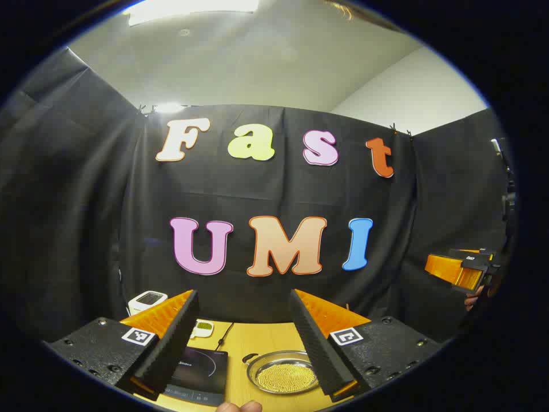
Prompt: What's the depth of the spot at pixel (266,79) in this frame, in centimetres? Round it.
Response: 183 centimetres

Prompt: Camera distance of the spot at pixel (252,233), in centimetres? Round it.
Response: 79 centimetres

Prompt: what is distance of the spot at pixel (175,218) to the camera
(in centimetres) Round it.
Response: 76 centimetres

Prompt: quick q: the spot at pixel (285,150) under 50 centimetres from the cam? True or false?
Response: false

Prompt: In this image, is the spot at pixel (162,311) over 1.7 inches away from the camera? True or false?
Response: true

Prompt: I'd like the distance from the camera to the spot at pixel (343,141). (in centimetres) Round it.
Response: 96 centimetres

